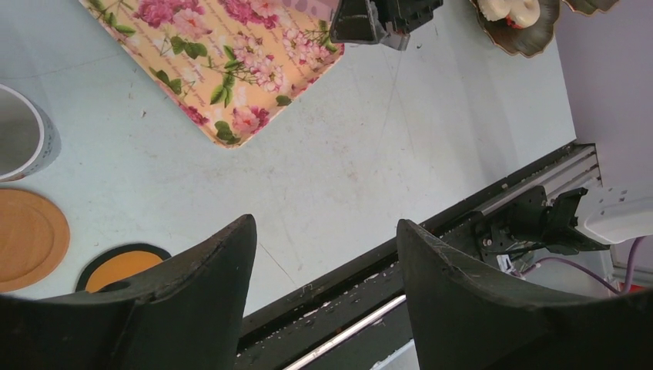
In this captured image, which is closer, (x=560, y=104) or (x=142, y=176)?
(x=142, y=176)

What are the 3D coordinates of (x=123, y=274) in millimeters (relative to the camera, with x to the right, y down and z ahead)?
(-205, 88, 328)

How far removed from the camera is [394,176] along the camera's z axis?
1.574 feet

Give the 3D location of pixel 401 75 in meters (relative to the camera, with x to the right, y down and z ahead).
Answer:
(0.107, -0.162, 0.486)

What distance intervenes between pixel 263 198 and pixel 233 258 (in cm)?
28.3

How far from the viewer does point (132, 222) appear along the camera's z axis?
1.090 feet

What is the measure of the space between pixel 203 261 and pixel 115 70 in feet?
1.061

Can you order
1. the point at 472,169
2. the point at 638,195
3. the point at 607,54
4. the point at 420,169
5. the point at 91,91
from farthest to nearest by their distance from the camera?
the point at 607,54 → the point at 472,169 → the point at 420,169 → the point at 638,195 → the point at 91,91

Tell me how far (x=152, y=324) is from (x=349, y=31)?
1.058 ft

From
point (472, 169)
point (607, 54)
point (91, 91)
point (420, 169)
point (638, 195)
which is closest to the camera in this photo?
point (91, 91)

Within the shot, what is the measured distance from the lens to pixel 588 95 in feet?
2.277

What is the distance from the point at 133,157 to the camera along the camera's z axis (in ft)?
1.092

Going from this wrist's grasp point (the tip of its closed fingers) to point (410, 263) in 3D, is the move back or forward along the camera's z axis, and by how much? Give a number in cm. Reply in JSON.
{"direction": "back", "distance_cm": 2.8}

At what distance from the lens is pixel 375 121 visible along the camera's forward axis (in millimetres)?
465

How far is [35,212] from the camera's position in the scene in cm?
29.5

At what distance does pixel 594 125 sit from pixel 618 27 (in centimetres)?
19.2

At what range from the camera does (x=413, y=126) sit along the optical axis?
49.6 cm

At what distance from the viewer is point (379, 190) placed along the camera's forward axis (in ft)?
1.534

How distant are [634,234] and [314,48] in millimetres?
448

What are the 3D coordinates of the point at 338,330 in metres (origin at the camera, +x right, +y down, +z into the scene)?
(0.013, 0.191, 0.436)

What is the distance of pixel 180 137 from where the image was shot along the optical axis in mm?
353

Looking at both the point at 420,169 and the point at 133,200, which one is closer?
the point at 133,200

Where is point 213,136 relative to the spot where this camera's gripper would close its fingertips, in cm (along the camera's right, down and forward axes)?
(-12.4, -7.2, 21.3)

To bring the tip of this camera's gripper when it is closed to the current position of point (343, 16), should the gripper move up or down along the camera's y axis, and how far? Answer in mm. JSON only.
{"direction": "up", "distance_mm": 184}

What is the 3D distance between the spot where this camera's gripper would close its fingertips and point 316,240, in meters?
0.280

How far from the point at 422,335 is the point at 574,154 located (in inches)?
30.26

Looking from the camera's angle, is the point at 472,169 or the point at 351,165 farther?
the point at 472,169
